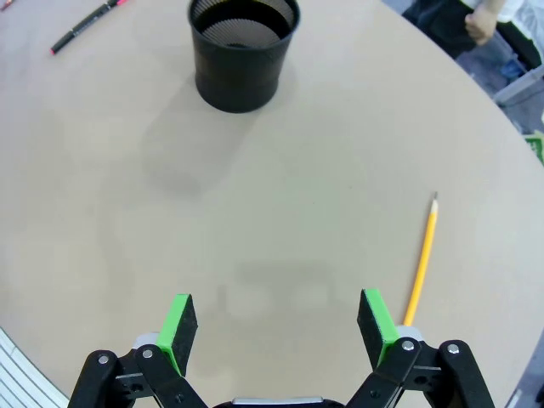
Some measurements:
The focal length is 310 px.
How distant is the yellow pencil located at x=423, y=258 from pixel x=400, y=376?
22.6 centimetres
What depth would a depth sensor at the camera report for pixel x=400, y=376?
8.7 centimetres
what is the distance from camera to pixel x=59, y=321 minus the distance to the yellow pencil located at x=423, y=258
-5.7 centimetres
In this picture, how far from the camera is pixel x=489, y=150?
32.6 centimetres
